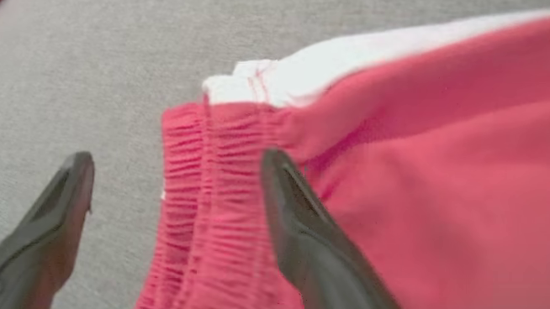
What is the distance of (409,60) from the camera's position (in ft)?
0.353

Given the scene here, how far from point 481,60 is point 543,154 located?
24 mm

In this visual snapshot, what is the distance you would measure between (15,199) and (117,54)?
0.348 ft

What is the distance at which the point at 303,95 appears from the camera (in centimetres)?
11.5

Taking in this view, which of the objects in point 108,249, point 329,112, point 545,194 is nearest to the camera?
point 545,194

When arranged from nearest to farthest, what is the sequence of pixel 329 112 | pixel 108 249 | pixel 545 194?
pixel 545 194
pixel 329 112
pixel 108 249

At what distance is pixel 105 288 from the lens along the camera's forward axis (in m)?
0.173

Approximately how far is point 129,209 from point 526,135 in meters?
0.147

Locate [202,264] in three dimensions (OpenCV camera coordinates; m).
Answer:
(-0.019, 0.028, 0.107)

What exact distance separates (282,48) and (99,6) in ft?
0.518

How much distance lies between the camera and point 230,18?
0.210m

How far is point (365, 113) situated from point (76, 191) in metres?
0.073

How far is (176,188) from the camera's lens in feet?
0.437

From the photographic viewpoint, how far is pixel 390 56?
0.367 feet

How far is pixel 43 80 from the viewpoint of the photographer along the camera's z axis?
0.255 metres

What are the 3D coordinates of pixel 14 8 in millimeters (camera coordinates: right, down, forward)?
(-236, -135, 332)

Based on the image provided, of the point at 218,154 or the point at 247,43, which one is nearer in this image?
the point at 218,154

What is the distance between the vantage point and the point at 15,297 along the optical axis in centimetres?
6.1

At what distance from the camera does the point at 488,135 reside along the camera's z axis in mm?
100

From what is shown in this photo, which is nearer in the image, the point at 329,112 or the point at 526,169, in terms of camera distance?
the point at 526,169

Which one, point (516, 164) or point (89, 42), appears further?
point (89, 42)

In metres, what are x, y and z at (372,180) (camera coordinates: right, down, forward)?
(0.022, 0.006, 0.106)
